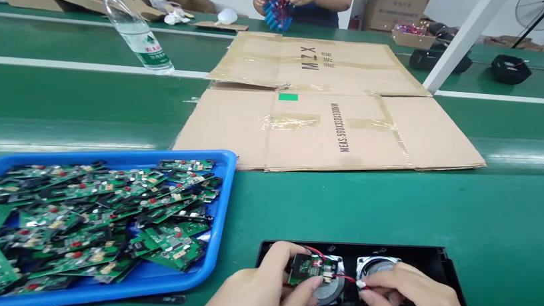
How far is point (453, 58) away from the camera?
18.08 inches

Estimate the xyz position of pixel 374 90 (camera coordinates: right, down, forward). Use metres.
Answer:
(0.303, -0.248, 0.574)

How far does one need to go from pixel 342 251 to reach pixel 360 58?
2.763 ft

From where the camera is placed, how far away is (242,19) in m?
1.212

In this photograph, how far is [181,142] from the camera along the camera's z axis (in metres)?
0.474

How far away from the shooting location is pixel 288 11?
3.016ft

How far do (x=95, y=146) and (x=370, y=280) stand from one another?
55.3 cm

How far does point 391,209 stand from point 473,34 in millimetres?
592

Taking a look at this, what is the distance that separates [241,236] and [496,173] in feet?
1.761

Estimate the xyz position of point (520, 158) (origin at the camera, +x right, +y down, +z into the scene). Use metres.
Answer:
(0.615, 0.019, 0.377)

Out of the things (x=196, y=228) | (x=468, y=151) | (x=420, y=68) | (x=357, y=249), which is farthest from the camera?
(x=420, y=68)

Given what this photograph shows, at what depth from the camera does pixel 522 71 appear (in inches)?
23.19

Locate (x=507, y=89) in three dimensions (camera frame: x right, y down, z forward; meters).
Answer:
(0.946, -0.349, 0.630)

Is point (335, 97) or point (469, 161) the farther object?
point (335, 97)

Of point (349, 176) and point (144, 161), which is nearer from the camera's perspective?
point (349, 176)

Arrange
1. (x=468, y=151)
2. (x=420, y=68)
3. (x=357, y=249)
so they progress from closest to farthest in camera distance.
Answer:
(x=357, y=249)
(x=468, y=151)
(x=420, y=68)

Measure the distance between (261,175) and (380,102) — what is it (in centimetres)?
42.0

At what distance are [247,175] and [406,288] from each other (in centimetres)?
30.9

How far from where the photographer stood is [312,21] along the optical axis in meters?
1.193

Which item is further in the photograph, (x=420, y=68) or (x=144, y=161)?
(x=420, y=68)

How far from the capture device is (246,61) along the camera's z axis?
71.7 cm

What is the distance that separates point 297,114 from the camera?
514 mm

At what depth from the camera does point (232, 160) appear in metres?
0.392
